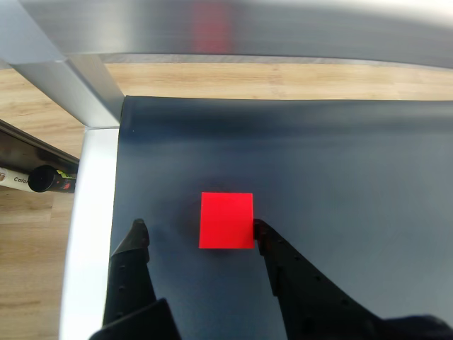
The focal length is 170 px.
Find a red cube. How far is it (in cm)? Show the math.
Pixel: (227, 212)
Endpoints: (226, 193), (226, 248)
Size in the image = 248 - 193 = 55 px
Real size ≈ 3.3 cm
Distance from the camera = focal length × real size / size in the image = 170 × 3.3 / 55 = 10.2 cm
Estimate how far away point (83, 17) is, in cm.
6.3
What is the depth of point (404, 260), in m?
0.131
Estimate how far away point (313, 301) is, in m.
0.062
